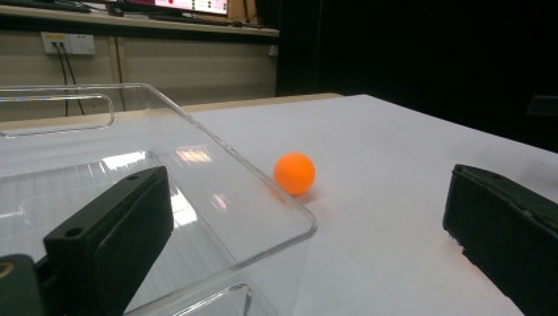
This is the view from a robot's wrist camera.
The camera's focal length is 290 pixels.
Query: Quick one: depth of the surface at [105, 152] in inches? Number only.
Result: 11.7
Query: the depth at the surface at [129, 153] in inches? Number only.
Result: 12.3
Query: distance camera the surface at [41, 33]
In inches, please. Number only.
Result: 43.1
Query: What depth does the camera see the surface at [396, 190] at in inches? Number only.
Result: 12.3
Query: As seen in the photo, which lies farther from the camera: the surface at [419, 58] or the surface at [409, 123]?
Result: surface at [419, 58]
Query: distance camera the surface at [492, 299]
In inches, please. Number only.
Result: 7.6
